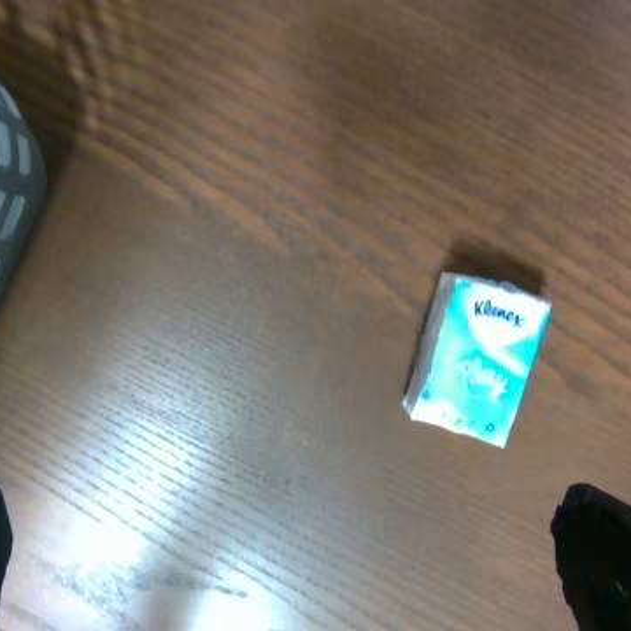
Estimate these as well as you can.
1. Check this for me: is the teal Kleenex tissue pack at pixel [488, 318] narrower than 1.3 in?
no
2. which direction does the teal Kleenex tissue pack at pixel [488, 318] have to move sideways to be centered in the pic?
left
